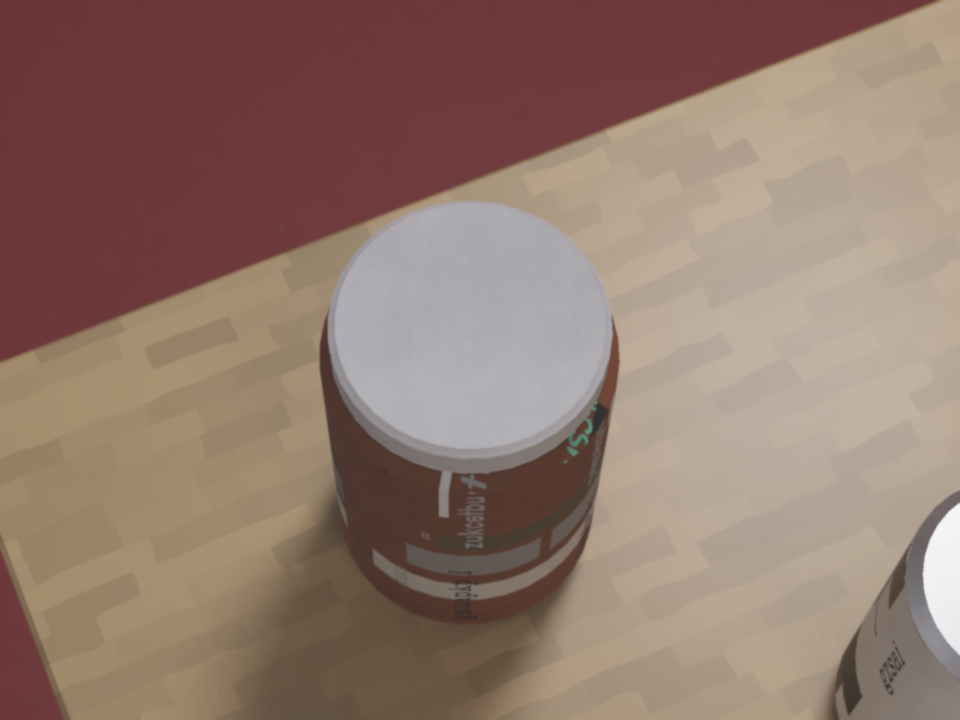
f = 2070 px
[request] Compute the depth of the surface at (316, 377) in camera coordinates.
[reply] About 71.7 centimeters.
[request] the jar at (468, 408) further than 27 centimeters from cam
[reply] Yes.
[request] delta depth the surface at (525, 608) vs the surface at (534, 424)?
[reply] About 12.2 centimeters.
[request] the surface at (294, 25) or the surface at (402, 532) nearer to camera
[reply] The surface at (402, 532).
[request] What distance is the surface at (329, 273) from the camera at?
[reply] About 73.4 centimeters.
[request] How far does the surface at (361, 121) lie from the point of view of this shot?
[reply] About 172.3 centimeters.
